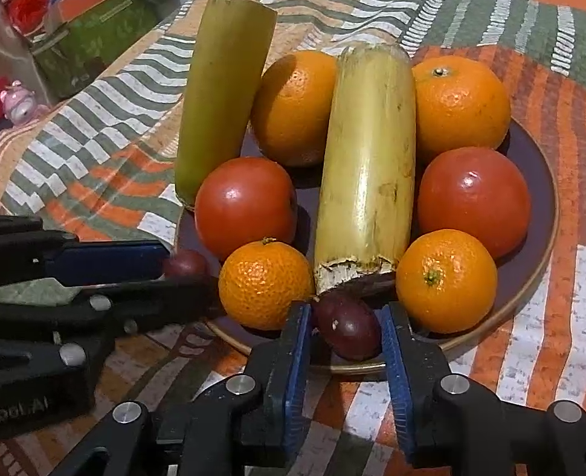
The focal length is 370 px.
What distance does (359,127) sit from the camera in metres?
0.141

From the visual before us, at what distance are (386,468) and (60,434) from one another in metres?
0.150

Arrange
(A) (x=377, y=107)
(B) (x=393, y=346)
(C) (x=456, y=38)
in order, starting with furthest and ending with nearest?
(C) (x=456, y=38), (A) (x=377, y=107), (B) (x=393, y=346)

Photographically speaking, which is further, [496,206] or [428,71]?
[428,71]

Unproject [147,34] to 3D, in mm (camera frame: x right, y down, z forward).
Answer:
(-202, -265, 417)

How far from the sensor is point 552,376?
0.343 feet

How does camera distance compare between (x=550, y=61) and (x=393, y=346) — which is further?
(x=550, y=61)

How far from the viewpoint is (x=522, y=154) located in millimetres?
158

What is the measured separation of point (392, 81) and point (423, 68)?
4.1 cm

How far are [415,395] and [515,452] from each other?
27mm

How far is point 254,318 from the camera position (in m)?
0.134

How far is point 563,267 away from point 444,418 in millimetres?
105

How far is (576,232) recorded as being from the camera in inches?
5.34

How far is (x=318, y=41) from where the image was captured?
0.321 m

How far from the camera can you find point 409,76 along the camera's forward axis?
14.9 cm

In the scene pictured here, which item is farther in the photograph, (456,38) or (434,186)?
(456,38)

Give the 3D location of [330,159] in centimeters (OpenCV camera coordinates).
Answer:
(1.5, -3.1, 14.7)

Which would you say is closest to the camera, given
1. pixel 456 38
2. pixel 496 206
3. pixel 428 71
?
pixel 496 206

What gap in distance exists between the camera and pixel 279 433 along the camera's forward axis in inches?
2.83

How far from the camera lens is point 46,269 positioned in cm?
12.7

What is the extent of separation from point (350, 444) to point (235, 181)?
11.3cm

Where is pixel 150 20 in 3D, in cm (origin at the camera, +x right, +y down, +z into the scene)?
(-64.8, -91.6, 133.0)

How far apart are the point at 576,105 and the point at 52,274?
33.7 centimetres
